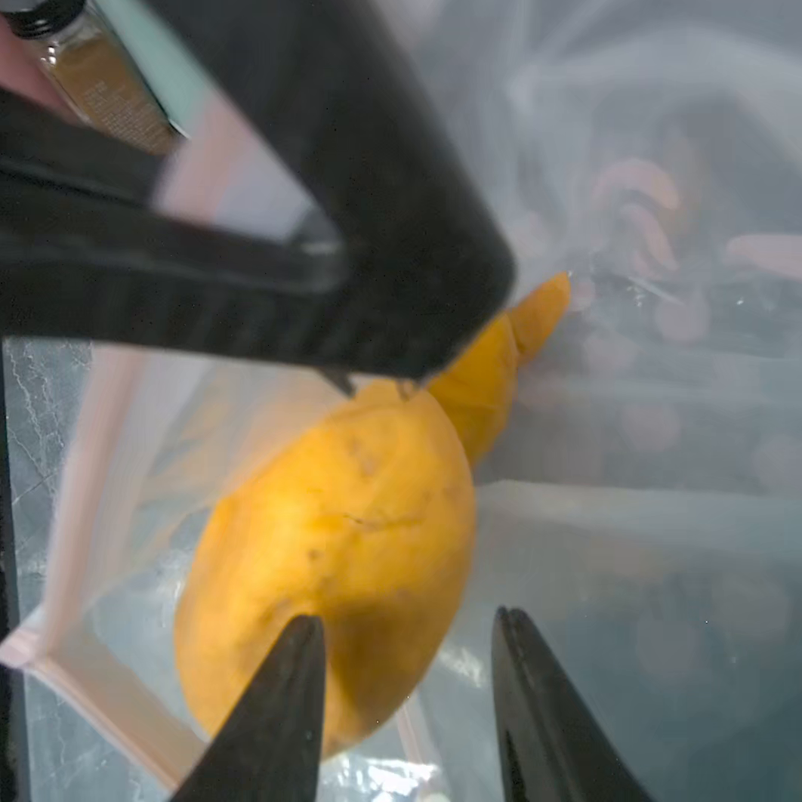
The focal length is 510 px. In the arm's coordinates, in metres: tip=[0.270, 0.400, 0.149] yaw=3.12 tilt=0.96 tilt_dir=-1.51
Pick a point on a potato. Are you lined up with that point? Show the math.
Potato: at (340, 524)
Where the gripper would land, going straight down: (412, 635)
Offset right in the image ~ -0.012 m
Offset up in the image ~ 0.018 m
Image right, in the arm's axes = (cos(yaw), sin(yaw)) = (cos(3.12), sin(3.12)) = (-1.000, 0.022)
Image up, in the arm's axes = (-sin(yaw), cos(yaw)) = (-0.022, -1.000)
Move = offset right * image right + offset up * image up = -0.012 * (-1.000, 0.022) + 0.018 * (-0.022, -1.000) = (0.012, -0.018) m
Target = tip + move = (0.270, 0.400) + (0.012, -0.018) = (0.282, 0.382) m
Distance to move = sqrt(0.012**2 + (-0.018)**2) = 0.022 m
Lined up (within 0.02 m)? 0.022 >= 0.02, so no
